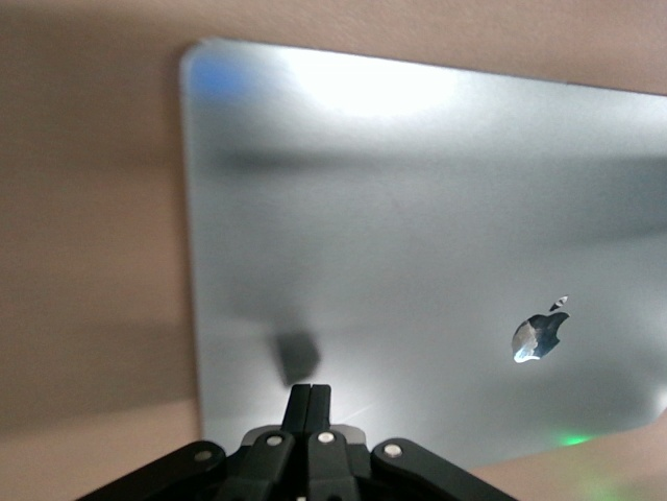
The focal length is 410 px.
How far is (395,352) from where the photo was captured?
178 millimetres

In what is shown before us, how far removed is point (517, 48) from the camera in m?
0.131

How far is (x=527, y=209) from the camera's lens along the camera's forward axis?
161 mm

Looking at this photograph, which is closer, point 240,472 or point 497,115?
point 240,472

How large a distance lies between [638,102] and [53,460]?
265 millimetres

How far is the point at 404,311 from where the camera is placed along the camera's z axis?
0.168 m

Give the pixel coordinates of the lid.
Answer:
(417,231)

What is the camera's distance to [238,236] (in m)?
0.131

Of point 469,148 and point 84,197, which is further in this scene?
point 469,148

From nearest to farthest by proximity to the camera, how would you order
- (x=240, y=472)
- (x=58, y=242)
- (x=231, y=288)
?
(x=240, y=472) → (x=58, y=242) → (x=231, y=288)

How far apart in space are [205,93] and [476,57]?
3.36 inches

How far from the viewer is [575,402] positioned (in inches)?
9.72

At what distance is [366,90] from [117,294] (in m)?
0.103

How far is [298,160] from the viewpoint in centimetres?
12.5

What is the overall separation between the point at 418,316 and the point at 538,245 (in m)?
0.060

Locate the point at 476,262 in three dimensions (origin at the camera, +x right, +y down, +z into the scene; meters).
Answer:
(0.058, 0.003, 0.166)

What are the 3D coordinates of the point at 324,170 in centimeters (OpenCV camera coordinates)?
(-0.4, -2.7, 12.9)

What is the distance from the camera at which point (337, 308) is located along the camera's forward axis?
157 millimetres
